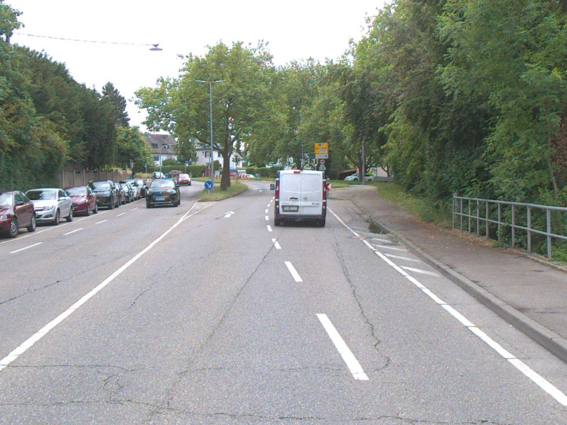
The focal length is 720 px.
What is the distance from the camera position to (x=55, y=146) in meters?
39.2

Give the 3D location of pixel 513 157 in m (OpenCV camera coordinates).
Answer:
(5.34, -1.22, 16.62)

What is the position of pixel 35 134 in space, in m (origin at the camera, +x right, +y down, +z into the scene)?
(-11.90, -3.58, 34.51)

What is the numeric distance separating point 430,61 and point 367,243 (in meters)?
6.74

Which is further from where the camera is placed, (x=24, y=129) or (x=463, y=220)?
(x=24, y=129)

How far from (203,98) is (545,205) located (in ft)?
160

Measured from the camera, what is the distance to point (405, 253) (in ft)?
54.5

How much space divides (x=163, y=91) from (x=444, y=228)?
41.2 m

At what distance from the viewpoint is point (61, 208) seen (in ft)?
95.4

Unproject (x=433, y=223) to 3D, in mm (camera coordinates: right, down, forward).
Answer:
(5354, 375, 25504)

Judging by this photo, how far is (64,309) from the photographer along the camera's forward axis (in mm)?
8977

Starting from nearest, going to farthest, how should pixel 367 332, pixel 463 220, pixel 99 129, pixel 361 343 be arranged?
pixel 361 343 → pixel 367 332 → pixel 463 220 → pixel 99 129

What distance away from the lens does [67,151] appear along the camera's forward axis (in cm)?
3959

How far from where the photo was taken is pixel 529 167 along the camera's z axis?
1578 centimetres

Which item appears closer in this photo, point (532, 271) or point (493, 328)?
point (493, 328)

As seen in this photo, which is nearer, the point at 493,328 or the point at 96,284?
the point at 493,328

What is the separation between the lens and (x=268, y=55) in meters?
64.6

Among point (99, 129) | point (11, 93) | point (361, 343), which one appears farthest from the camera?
point (99, 129)

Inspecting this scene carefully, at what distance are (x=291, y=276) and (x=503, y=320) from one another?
14.4 feet

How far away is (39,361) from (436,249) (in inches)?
458

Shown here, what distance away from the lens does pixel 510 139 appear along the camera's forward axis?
16754 mm

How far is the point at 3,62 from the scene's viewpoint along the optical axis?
94.1ft

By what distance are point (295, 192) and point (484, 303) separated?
597 inches
